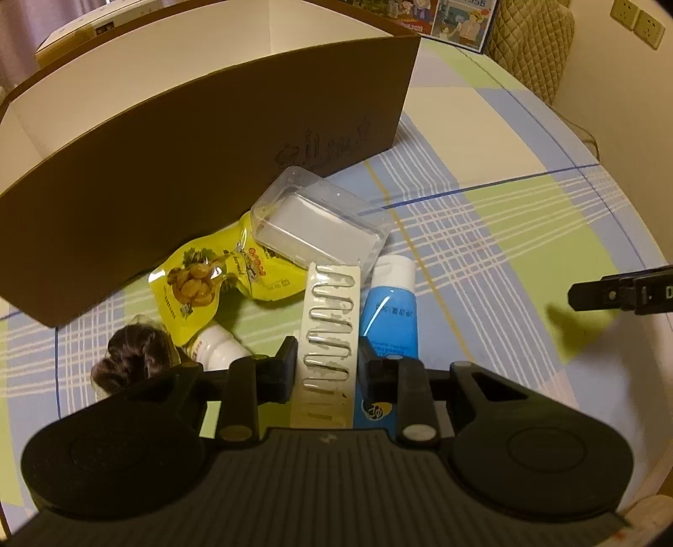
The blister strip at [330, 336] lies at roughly 138 mm from the camera.
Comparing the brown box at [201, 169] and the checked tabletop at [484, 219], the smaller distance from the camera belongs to the brown box.
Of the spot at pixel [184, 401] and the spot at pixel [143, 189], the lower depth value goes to the spot at pixel [184, 401].
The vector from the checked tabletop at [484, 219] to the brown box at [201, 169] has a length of 223 mm.
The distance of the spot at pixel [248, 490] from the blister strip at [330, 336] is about 96 mm.
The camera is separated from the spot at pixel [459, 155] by 283 mm.
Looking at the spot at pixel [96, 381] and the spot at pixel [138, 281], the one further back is the spot at pixel [138, 281].
